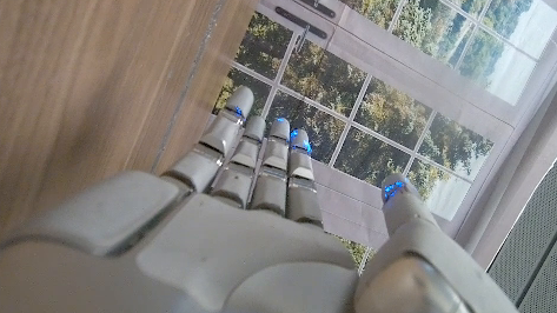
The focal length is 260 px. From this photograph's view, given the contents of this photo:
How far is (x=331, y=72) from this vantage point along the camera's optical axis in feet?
2.006

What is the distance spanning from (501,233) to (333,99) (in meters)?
0.604

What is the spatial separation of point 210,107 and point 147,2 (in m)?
0.385

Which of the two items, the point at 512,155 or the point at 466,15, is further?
the point at 512,155

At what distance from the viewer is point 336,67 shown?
0.609 meters

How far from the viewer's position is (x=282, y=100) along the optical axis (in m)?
0.622

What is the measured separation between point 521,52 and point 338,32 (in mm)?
485

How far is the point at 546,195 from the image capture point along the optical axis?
44.28 inches

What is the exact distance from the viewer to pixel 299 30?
23.20 inches

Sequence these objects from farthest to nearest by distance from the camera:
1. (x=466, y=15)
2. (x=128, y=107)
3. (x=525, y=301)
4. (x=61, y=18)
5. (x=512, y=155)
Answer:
1. (x=525, y=301)
2. (x=512, y=155)
3. (x=466, y=15)
4. (x=128, y=107)
5. (x=61, y=18)

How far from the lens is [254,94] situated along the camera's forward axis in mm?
616

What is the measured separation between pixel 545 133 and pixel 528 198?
171 millimetres

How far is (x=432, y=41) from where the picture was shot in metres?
0.600

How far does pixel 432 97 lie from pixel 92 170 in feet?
2.271

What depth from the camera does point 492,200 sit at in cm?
68.9

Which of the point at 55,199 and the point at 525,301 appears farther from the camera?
the point at 525,301

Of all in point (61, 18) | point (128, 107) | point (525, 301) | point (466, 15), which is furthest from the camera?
point (525, 301)

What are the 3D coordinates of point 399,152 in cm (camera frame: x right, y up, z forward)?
(32.2, 1.0, 66.2)

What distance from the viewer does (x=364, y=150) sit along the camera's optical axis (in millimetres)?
656

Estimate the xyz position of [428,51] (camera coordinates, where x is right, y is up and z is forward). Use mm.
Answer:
(370, 240, 605)

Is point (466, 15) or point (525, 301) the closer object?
point (466, 15)

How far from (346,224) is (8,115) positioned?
2.205ft

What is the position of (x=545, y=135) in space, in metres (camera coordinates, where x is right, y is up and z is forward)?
(0.728, 0.051, 0.635)
